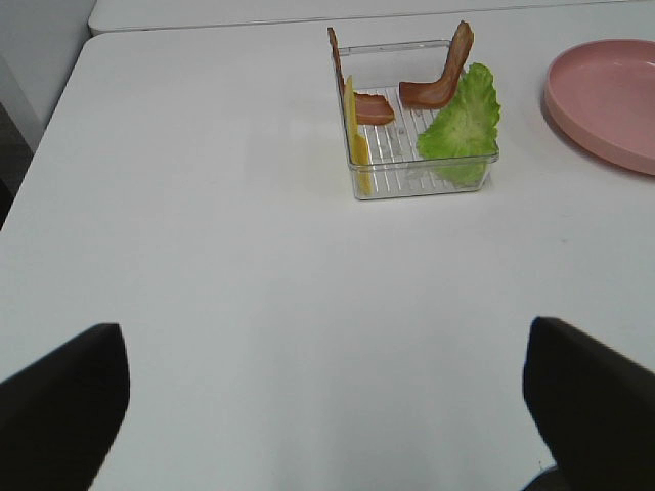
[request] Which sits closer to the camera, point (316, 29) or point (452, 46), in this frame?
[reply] point (452, 46)
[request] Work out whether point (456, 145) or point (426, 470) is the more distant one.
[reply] point (456, 145)
